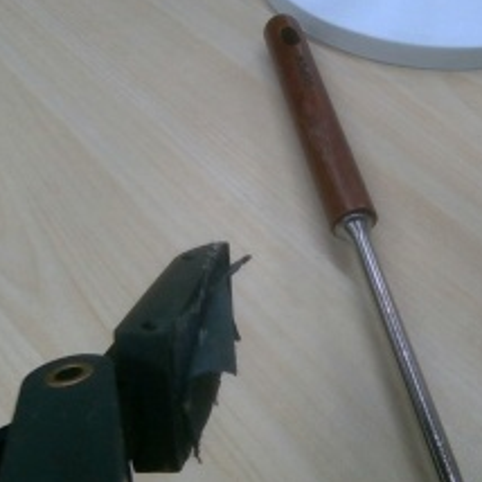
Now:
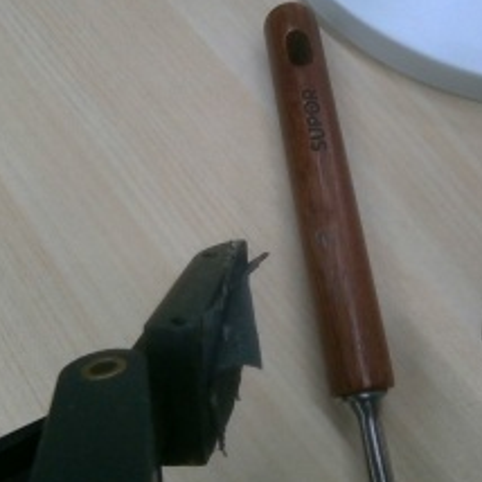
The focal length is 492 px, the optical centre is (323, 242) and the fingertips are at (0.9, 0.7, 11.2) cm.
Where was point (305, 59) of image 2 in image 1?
[295, 40]
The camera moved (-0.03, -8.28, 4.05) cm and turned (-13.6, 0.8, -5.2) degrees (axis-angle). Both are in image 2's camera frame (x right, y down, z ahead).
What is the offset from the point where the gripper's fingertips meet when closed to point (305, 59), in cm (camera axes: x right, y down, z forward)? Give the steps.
Same point in image 1: (295, 40)
Lens distortion: small
With the camera's turn undone = (295, 40) rotated by (13.6, -0.8, 5.2) degrees = (310, -117)
Parallax in y = -117 - 59 = -176 px
Pixels from centre = -117 - 242 = -359 px
Depth = (focal length * move down - pixels from centre * move ahead) / parallax = (492 * (-8.28) - (-359) * 4.05) / (-176) = (-4073.76 - (-1453.95)) / (-176) = -2619.81 / (-176) = 14.9 cm
Right of the camera = (x - centre x) * depth / focal length = (305 - 323) * 14.9 / 492 = -0.5 cm
Down from the camera = (y - centre y) * depth / focal length = (59 - 242) * 14.9 / 492 = -5.5 cm
From the fingertips = (right, down, depth) - fingertips = (-0.5, -5.5, 14.9) - (0.9, 0.7, 11.2) = (-1.4, -6.2, 3.7) cm
Between the fingers? no
